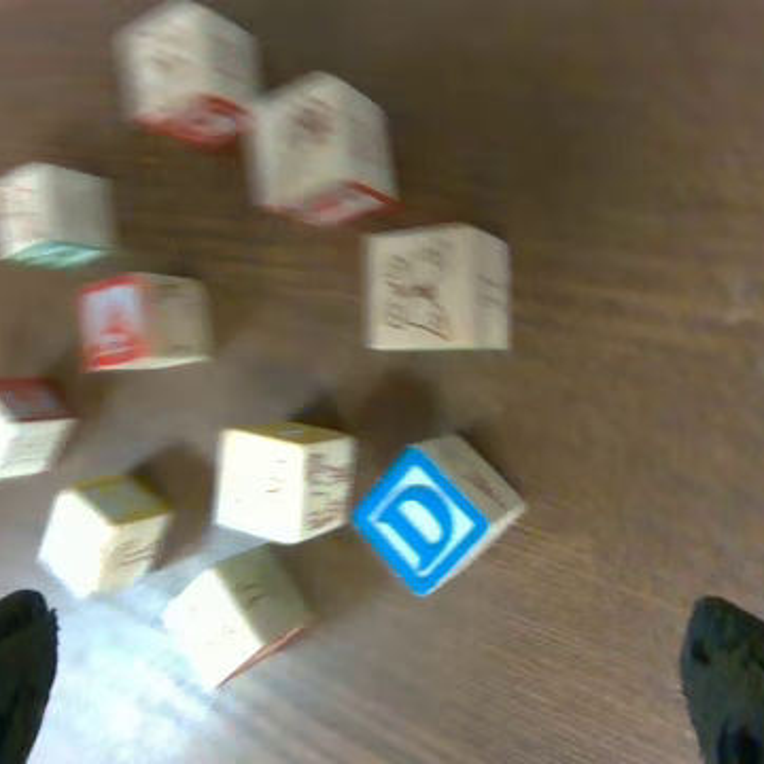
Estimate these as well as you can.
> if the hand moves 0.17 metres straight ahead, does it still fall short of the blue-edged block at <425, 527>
no
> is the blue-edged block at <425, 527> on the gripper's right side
yes
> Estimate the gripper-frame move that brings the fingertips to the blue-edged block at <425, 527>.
0.015 metres right; 0.040 metres down; 0.078 metres forward
